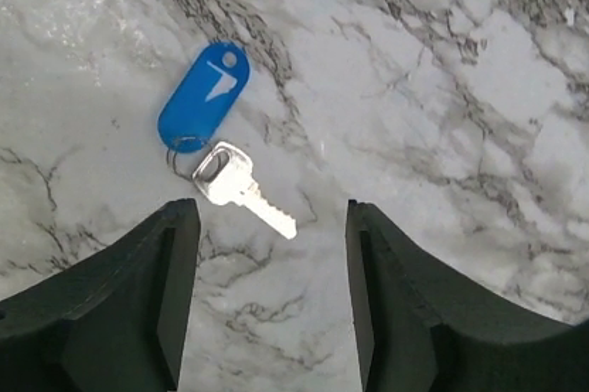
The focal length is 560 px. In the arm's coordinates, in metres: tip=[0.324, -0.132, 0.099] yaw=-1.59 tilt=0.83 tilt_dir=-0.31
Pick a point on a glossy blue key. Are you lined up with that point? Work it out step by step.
Glossy blue key: at (193, 113)
Spot straight below the gripper: (220, 174)
Error right in the image: about -0.011 m
Error up in the image: about 0.026 m
Image right, in the arm's axes = (cos(yaw), sin(yaw)) = (cos(-1.59), sin(-1.59)) = (-0.019, -1.000)
Image up, in the arm's axes = (-sin(yaw), cos(yaw)) = (1.000, -0.019)
Move = error right * image right + error up * image up = -0.011 * (-0.019, -1.000) + 0.026 * (1.000, -0.019) = (0.026, 0.011) m
Goal = tip + move = (0.324, -0.132) + (0.026, 0.011) = (0.350, -0.121) m
Distance to move = sqrt(0.026^2 + 0.011^2) = 0.028 m
Lined up (within 0.02 m)? 0.028 >= 0.02, so no
